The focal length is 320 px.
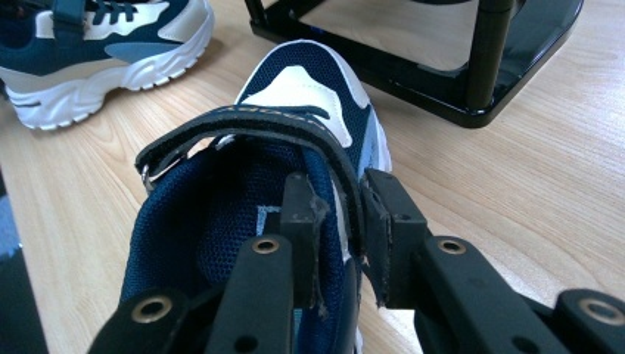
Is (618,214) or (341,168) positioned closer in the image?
(341,168)

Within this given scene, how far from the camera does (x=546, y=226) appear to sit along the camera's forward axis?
0.17 metres

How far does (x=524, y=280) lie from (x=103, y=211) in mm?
281

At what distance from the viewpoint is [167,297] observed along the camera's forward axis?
2.31 inches

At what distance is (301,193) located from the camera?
0.09 meters

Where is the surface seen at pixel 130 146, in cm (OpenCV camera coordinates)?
(-16.3, -2.6, 28.6)

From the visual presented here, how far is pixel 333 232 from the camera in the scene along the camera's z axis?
0.302 feet

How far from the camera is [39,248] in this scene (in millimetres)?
242

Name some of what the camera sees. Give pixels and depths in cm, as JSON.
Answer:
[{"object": "strap", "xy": [243, 123], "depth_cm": 9.5}]

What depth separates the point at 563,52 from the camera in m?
0.23

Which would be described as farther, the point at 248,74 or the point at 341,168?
the point at 248,74

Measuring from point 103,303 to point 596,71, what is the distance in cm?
35.6

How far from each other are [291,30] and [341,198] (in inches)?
10.36

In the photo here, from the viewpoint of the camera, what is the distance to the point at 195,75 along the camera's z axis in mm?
327

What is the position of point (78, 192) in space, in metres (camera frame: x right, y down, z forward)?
(-0.196, 0.014, 0.268)

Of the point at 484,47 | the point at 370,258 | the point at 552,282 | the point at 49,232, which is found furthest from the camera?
the point at 49,232

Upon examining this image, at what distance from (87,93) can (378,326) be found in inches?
13.31

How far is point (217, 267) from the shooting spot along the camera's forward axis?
0.381 ft
